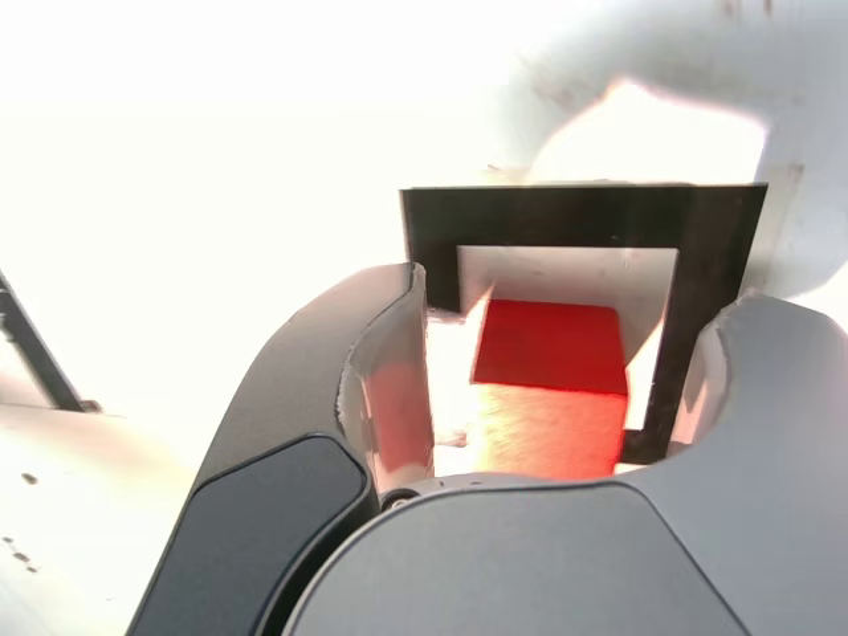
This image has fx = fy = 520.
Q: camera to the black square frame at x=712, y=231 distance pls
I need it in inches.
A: Looking through the camera, the black square frame at x=712, y=231 is about 5.4 in away.
